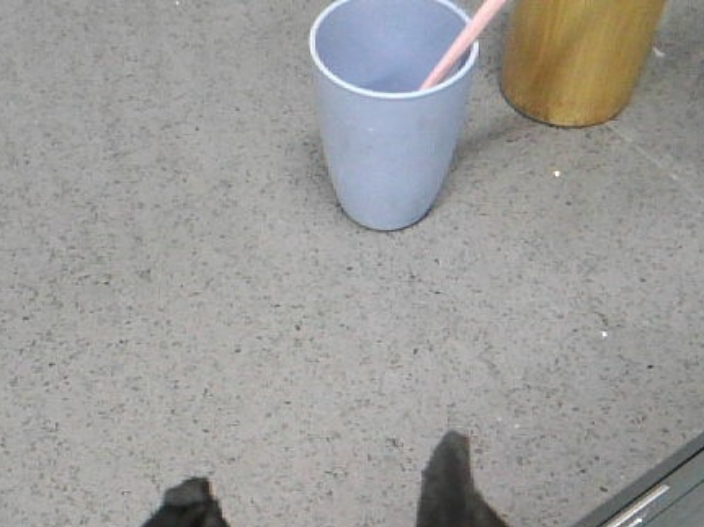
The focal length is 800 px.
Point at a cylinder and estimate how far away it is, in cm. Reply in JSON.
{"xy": [574, 53], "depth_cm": 44.5}
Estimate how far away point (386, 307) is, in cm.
42.0
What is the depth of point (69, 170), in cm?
48.0
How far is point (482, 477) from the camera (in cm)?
36.8
